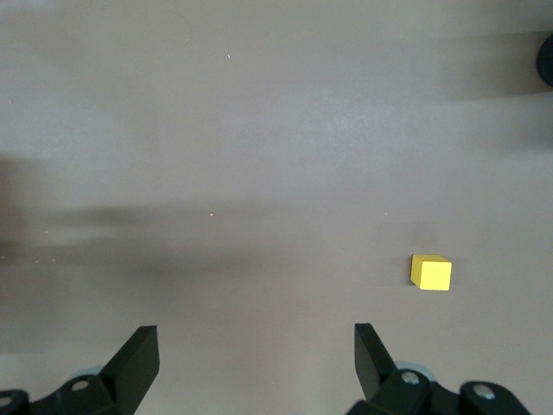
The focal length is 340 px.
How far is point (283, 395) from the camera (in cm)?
65.5
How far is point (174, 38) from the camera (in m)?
0.568
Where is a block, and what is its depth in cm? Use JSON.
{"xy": [430, 270], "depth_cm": 55.9}
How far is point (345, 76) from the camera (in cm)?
56.7
